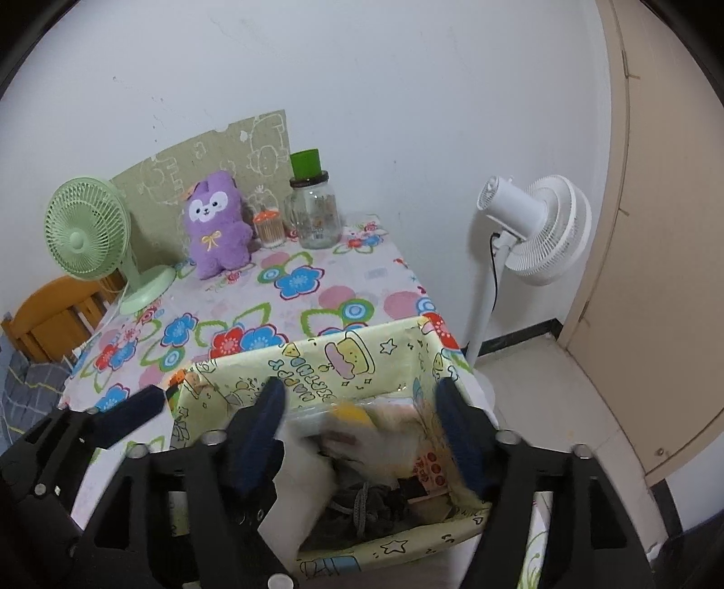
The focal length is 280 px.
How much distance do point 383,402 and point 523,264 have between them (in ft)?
1.677

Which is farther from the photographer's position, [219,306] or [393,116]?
[393,116]

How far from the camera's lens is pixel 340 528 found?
0.431ft

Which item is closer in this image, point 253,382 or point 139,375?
point 253,382

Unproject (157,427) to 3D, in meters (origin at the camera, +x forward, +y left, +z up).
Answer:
(0.252, 0.247, -0.143)

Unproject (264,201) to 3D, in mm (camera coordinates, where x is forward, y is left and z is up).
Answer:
(578, 219, 248)

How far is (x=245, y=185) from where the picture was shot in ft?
1.784

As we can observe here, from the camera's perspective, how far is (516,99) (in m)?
0.489

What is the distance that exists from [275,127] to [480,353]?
114.8 cm

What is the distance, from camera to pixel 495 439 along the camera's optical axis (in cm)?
7.1

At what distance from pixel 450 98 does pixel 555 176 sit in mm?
311

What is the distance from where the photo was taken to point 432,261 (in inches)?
30.26

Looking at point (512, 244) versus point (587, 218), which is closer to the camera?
point (587, 218)

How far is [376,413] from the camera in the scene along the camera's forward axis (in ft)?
0.747

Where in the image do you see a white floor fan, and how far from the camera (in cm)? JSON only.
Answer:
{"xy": [534, 226], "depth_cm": 52.0}

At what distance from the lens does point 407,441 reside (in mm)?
205

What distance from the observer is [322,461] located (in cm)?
18.8

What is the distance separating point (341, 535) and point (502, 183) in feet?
2.075

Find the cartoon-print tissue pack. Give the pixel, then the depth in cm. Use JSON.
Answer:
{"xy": [357, 415], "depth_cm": 22.2}
